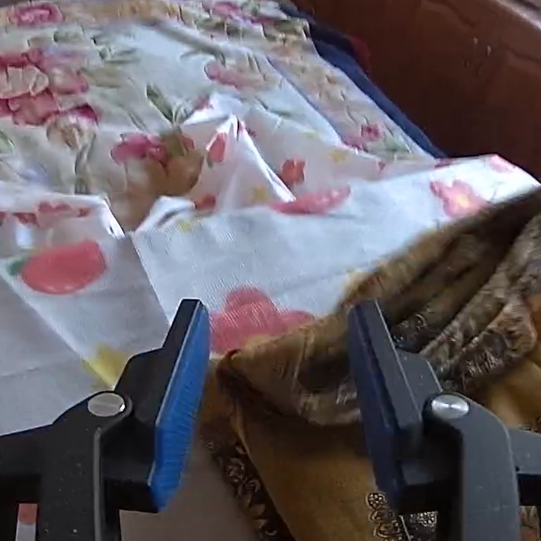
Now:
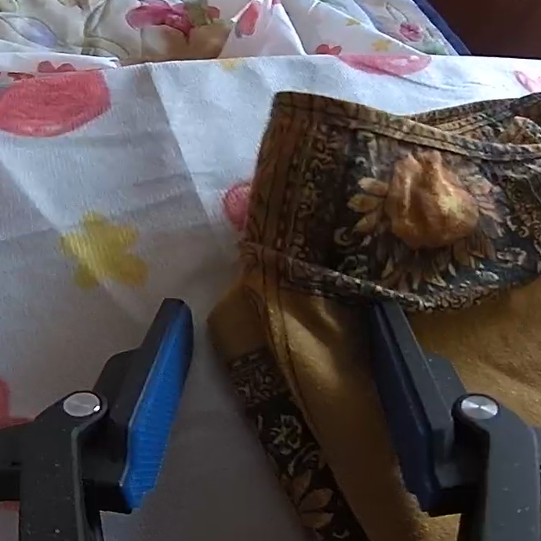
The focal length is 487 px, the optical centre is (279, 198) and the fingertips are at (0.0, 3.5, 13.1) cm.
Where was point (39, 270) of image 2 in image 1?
[71, 383]
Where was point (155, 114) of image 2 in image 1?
[137, 272]
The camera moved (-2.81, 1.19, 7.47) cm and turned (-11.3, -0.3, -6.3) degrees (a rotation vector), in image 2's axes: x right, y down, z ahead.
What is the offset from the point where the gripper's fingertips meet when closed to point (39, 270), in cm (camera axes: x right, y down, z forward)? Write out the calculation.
In image 1: (71, 383)
Lens distortion: too large to triangulate
Estimated depth ~ 11.9 cm
Right of the camera ~ -6.5 cm
Down from the camera ~ 1.9 cm
Offset = (right, down, depth) - fingertips = (-6.5, 1.9, 11.9) - (0.0, 3.5, 13.1) = (-6.5, -1.6, -1.2) cm
Would the fingertips close on that exact spot? no
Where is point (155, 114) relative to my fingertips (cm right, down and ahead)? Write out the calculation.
In image 1: (137, 272)
Lens distortion: too large to triangulate
Estimated depth ~ 16.5 cm
Right of the camera = (x - centre x) * depth / focal length = (155 - 279) * 16.5 / 487 = -4.2 cm
Down from the camera = (y - centre y) * depth / focal length = (114 - 198) * 16.5 / 487 = -2.8 cm
Offset = (right, down, depth) - fingertips = (-4.2, -2.8, 16.5) - (0.0, 3.5, 13.1) = (-4.2, -6.3, 3.4) cm
Would the fingertips close on that exact spot? no
